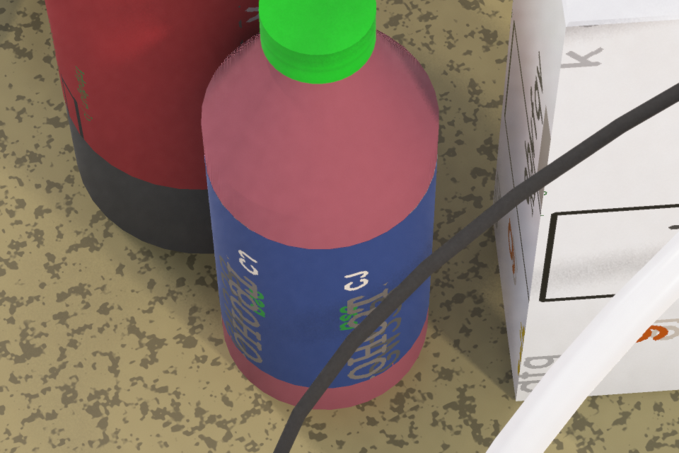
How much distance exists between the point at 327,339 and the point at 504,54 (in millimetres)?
153

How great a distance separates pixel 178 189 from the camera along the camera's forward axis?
0.717 meters

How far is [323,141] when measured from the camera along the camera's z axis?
611mm

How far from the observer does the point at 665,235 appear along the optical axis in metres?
0.640

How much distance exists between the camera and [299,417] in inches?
21.37

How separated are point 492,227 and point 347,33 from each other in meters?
0.179

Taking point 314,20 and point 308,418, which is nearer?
point 314,20

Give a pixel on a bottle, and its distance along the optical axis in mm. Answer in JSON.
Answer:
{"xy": [320, 197], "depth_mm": 619}

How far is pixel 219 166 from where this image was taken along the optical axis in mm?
629

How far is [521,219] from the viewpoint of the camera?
2.205ft

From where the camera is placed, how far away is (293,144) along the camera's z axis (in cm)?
61.2

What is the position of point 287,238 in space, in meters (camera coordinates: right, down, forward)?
(-0.014, 0.003, 0.634)

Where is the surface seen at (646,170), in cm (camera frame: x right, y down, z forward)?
(8.0, -1.5, 60.9)

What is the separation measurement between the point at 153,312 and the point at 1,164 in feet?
0.250

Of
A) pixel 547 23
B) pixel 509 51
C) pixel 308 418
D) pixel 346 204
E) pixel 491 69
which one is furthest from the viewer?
pixel 491 69

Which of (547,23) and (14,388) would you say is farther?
(14,388)

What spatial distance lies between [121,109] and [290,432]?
0.172 metres

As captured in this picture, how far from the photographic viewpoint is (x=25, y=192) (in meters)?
0.763
